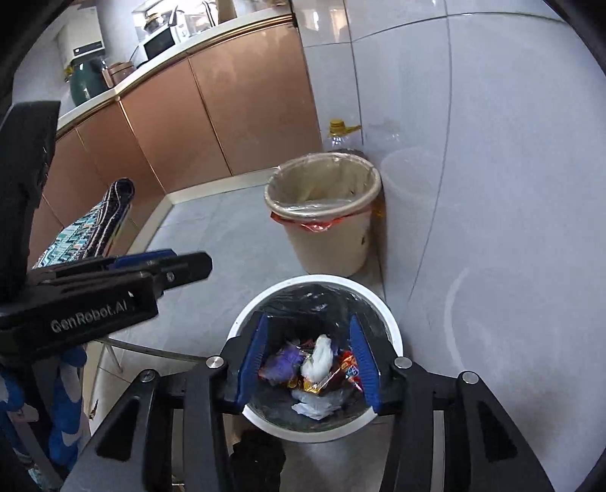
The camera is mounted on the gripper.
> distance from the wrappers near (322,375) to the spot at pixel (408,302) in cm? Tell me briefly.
~18.9 cm
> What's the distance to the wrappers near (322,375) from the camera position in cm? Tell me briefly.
Around 35.6 cm.
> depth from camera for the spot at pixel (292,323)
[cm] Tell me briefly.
Close to 40.9 cm.
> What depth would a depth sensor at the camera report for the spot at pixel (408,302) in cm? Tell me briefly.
Somewhere near 36.6 cm.
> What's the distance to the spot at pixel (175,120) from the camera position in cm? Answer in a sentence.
The camera is 79.9 cm from the spot at pixel (175,120).
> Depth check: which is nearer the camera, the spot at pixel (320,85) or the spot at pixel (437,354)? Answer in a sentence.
The spot at pixel (437,354) is closest.
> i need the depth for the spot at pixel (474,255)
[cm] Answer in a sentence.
Its depth is about 14.4 cm.
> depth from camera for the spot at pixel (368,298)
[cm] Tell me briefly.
About 32.3 cm from the camera.
